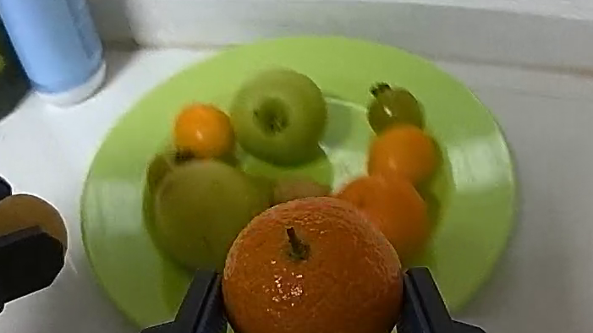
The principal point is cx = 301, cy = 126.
> How is the green apple positioned relative to the camera? Give its x, y, z in cm, where the axes are x right, y down, z forward.
-1.6, -1.4, 25.9
> Tell me the coordinates of the blue-and-white pump bottle in the camera's frame of reference, where the axes are x right, y down, z forward, in cm.
-17.0, -8.5, 29.2
